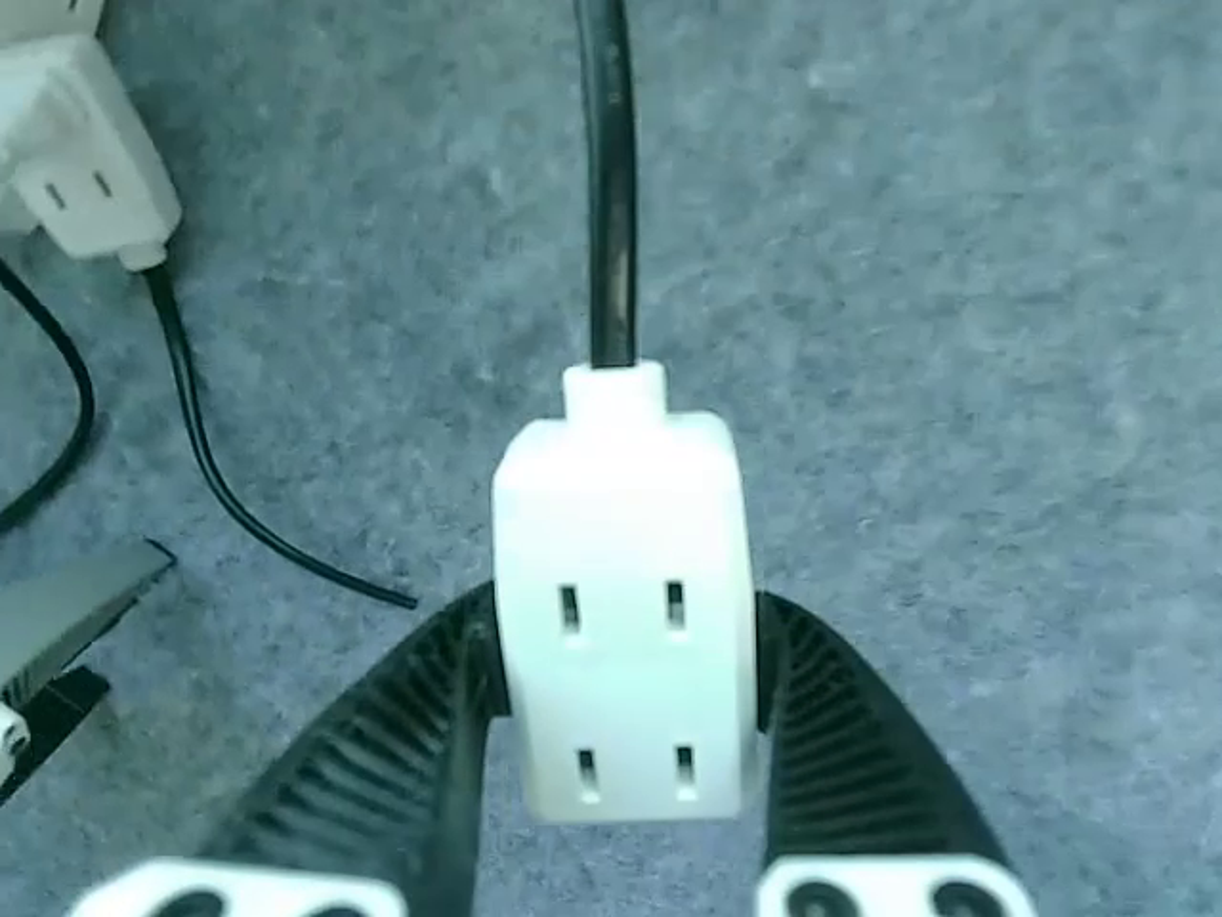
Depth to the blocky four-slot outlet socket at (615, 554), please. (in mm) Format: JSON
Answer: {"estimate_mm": 109}
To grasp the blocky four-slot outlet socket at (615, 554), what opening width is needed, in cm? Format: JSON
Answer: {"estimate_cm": 3.4}
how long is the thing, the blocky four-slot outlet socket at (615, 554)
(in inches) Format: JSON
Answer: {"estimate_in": 2.4}
